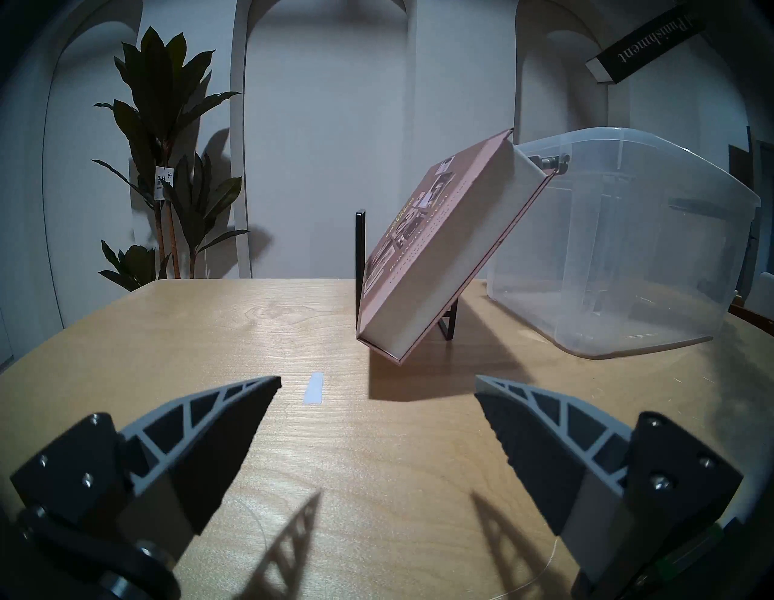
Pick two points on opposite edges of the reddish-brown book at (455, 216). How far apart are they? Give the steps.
True size ≈ 16.3 cm
Edges: (360, 340), (512, 144)
Apparent size = √((512 − 360)² + (340 − 144)²) = 248 px
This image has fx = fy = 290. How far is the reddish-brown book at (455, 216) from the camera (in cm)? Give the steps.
Depth = focal length × true size ÷ apparent size = 290 × 16.3 ÷ 248 = 19.1 cm
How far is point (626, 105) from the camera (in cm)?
134.7
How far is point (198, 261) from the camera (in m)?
1.292
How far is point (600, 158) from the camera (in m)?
0.230
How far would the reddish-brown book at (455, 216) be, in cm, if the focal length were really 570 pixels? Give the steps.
Depth = focal length × true size ÷ apparent size = 570 × 16.3 ÷ 248 = 37.5 cm
